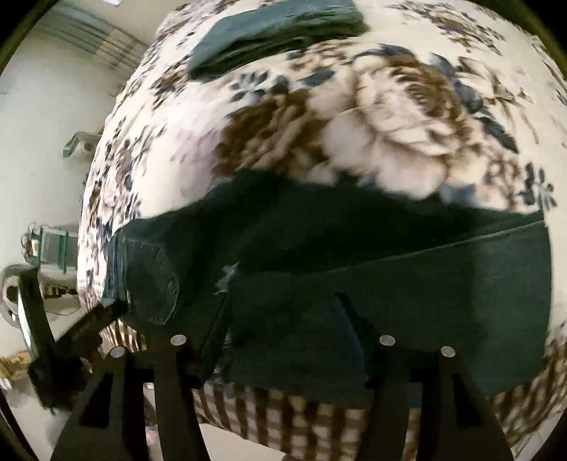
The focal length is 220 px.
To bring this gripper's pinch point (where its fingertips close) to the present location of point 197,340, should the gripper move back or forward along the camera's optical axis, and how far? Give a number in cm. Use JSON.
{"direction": "back", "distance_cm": 5.1}

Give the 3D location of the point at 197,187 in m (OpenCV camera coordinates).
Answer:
(-0.106, -0.067, 0.253)

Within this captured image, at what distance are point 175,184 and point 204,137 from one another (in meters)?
0.08

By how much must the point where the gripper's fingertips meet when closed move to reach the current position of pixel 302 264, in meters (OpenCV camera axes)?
(0.016, -0.017, 0.049)

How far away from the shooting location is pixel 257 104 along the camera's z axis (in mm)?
229

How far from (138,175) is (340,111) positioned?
0.37 meters

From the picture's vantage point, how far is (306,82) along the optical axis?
0.674ft

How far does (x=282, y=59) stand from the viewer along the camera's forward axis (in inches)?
8.79

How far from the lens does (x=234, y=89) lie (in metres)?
0.25

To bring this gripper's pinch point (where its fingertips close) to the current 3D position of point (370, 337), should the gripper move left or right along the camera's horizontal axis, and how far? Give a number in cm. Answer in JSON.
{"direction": "right", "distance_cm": 3.7}

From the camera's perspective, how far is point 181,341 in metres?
0.08

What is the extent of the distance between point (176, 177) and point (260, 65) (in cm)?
20.5

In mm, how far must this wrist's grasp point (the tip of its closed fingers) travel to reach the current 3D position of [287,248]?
61

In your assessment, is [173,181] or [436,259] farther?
[173,181]

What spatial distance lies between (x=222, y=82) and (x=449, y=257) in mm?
364

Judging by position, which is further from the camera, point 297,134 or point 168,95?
point 168,95

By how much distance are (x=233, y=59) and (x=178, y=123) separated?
138 mm

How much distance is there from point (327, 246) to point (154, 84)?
0.60 meters

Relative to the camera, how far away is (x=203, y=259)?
0.684ft

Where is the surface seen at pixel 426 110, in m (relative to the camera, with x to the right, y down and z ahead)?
(0.139, -0.126, 0.146)

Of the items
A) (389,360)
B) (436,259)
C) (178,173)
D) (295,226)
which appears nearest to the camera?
(389,360)

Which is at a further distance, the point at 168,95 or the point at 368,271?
the point at 168,95

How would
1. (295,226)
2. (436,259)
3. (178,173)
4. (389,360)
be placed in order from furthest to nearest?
1. (178,173)
2. (295,226)
3. (436,259)
4. (389,360)

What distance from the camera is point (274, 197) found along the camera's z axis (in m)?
0.20

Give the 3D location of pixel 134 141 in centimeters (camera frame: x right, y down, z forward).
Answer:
(-33.7, -22.7, 37.5)

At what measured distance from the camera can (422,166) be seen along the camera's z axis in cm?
14.9

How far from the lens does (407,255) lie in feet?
0.48
